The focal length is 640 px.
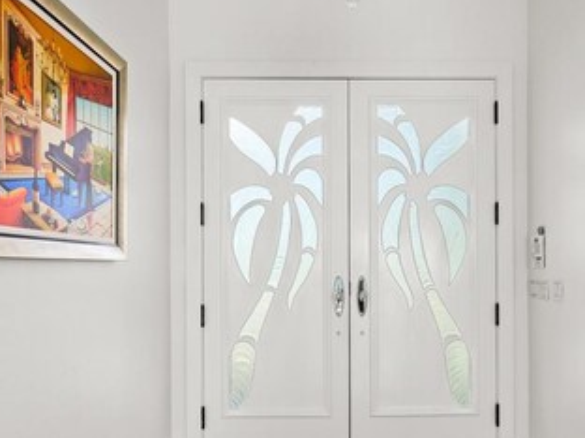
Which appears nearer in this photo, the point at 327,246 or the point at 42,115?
the point at 42,115

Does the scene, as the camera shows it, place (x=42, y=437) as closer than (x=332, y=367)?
Yes

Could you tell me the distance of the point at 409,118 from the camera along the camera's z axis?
11.3ft

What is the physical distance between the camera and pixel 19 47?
1948 millimetres

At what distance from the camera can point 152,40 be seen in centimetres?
333

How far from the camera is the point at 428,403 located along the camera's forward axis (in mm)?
3340

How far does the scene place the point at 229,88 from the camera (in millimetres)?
3554

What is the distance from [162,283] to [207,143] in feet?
2.60

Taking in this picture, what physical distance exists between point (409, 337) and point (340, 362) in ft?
1.31

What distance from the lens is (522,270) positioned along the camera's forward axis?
3330 mm

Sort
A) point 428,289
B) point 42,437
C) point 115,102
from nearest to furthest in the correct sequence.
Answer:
point 42,437 → point 115,102 → point 428,289

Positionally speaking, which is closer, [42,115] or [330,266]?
[42,115]

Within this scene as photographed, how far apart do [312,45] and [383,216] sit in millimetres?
990

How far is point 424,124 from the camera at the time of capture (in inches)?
136

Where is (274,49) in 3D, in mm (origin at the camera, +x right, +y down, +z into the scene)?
(-82, -899, 3551)

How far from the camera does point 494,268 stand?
3.35m

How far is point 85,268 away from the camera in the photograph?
238cm

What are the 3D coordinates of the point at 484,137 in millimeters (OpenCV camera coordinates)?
(1042, -438, 3410)

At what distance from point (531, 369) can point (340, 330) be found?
1053 millimetres

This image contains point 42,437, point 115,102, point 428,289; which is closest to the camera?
point 42,437

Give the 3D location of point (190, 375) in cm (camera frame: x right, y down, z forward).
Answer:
(-54, 85, 345)

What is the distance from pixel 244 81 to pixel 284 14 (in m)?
0.42

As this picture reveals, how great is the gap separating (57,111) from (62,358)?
81 centimetres
